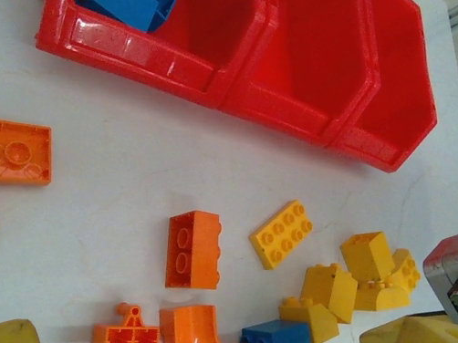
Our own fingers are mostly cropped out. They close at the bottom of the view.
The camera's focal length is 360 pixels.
tcp to the yellow brick at (366,250) along the approach axis, how far

8.5 in

Report the distance the small orange square at (16,149) lies ahead of the fingertips along the gripper's heading.

4.5 in

Estimate the distance from the fingertips to the block at (280,235).

8.3 in

Which way must you shift to be aligned with the yellow brick at (366,250): left or right?

right

Is it a move to the right to line the TCP up with the small orange square at (16,149)? Return a boolean.

false

